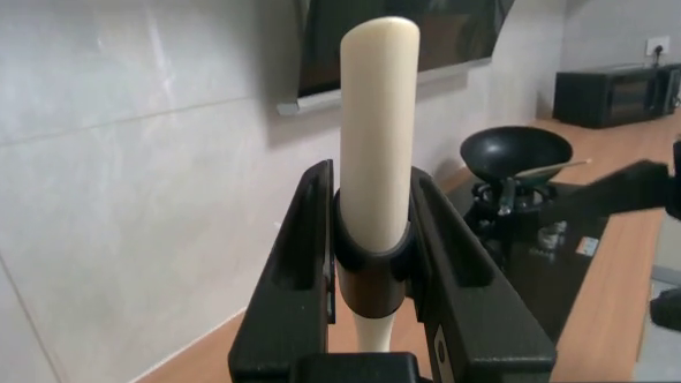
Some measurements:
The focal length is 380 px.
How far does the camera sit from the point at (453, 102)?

46.3 in.

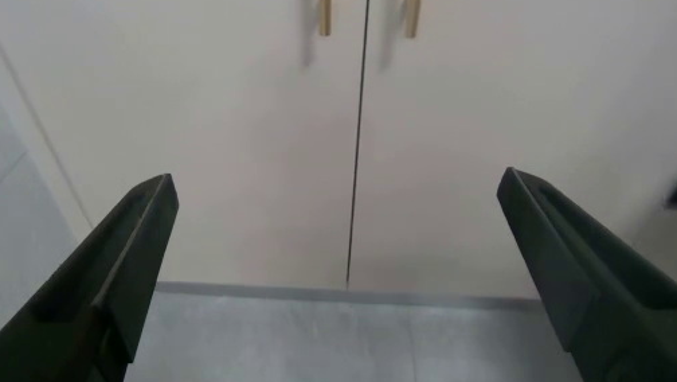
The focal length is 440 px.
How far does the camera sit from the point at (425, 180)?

21.9 in.

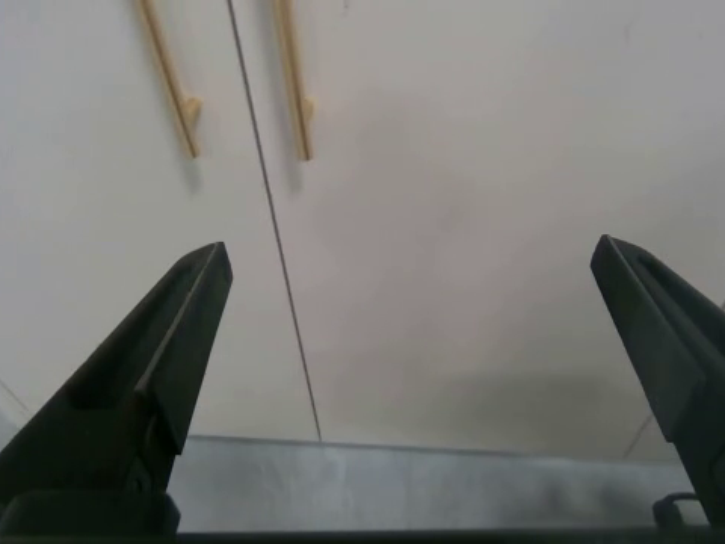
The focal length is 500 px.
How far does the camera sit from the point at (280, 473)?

29.1 in.

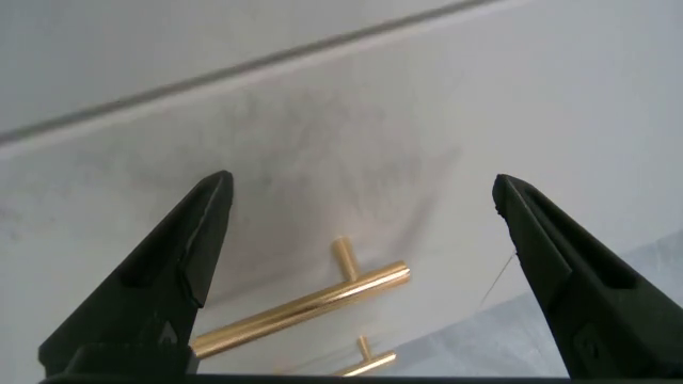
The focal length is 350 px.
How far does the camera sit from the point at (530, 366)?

20.5 in.

